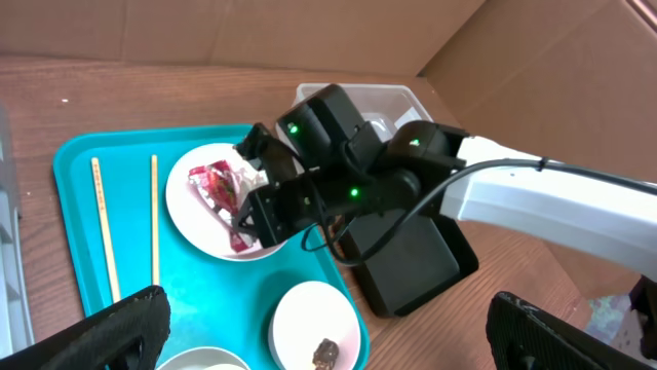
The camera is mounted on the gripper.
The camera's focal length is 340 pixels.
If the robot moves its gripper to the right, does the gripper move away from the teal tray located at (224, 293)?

Yes

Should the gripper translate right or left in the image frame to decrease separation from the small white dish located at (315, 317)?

Left

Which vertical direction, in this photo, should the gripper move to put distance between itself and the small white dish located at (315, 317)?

Up

